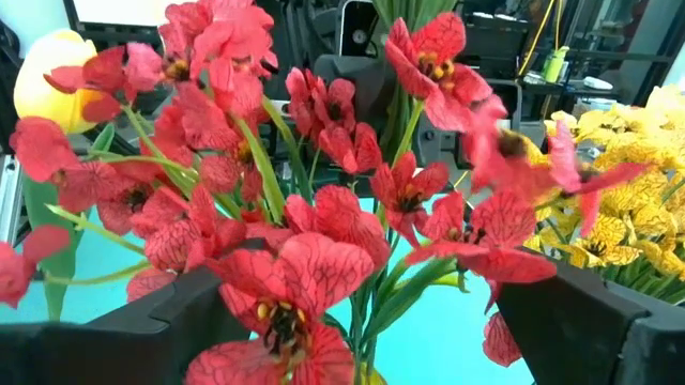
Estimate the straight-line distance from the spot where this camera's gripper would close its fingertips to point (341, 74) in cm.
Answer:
8.7

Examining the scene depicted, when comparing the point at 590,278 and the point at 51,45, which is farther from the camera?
the point at 51,45

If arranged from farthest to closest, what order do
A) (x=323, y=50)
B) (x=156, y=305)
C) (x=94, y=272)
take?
(x=94, y=272), (x=323, y=50), (x=156, y=305)

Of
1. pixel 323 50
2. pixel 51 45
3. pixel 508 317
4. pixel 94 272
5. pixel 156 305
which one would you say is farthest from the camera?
pixel 94 272

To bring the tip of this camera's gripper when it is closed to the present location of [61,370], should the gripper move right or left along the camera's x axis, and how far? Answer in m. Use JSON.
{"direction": "left", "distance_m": 0.042}

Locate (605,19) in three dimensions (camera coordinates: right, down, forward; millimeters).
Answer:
(2545, -1711, 3410)

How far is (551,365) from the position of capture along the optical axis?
0.077m

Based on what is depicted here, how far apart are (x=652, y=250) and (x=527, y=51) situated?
2371mm

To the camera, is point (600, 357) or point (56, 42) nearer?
point (600, 357)

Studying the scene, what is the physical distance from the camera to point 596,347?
0.214 ft

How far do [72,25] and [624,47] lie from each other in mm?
5023

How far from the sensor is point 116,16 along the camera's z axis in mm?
2521

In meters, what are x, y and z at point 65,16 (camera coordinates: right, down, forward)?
(-2.008, -1.241, 2.431)

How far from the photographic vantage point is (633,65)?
3.669 metres

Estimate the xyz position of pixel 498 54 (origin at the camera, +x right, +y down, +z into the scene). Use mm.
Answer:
(908, -839, 2099)

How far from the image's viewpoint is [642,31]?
3.554 m

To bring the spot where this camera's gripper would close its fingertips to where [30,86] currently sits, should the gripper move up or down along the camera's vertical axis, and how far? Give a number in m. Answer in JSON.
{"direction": "up", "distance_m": 0.064}

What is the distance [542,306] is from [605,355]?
1.7 centimetres

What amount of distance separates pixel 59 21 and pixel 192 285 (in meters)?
3.341

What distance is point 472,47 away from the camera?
204.1cm

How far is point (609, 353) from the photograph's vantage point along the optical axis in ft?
0.205

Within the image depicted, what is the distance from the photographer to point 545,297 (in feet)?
0.258

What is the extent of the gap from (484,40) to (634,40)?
275.6 cm

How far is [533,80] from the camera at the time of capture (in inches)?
96.54

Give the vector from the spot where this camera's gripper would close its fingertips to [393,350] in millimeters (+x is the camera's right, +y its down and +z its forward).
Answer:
(41, 165, 291)

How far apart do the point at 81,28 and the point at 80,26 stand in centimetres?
1.4

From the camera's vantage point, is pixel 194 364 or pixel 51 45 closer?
pixel 194 364
